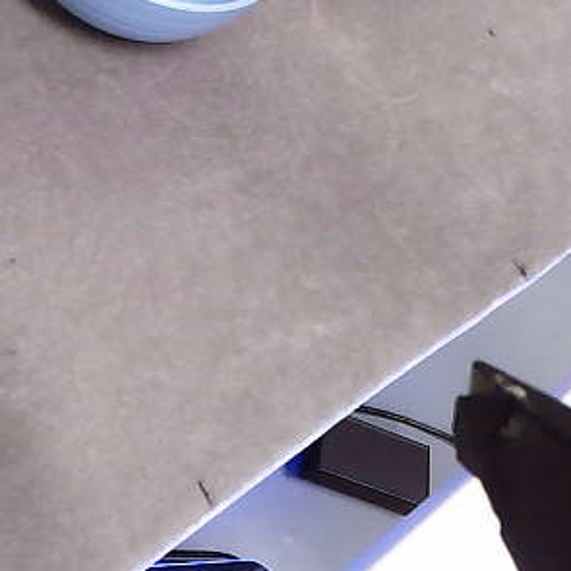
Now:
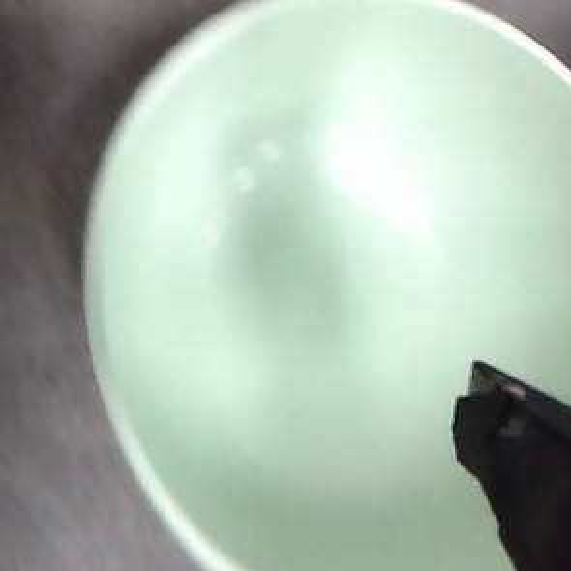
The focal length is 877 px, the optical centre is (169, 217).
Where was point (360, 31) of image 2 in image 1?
out of view
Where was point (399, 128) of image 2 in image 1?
out of view
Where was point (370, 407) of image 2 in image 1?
out of view
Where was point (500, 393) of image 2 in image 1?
on the gripper
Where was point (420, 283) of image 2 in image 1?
out of view
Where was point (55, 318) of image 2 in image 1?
out of view
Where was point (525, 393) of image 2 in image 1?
on the gripper
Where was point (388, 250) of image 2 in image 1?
out of view
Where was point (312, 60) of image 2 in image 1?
out of view
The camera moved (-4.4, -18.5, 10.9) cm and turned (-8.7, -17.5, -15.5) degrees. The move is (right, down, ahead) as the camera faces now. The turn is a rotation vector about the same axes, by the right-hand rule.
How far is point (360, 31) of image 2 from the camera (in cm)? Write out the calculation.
Match in image 1: out of view, so can't triangulate
Depth: about 21.5 cm
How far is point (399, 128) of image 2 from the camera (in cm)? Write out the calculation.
Match in image 1: out of view, so can't triangulate
Depth: about 23.8 cm
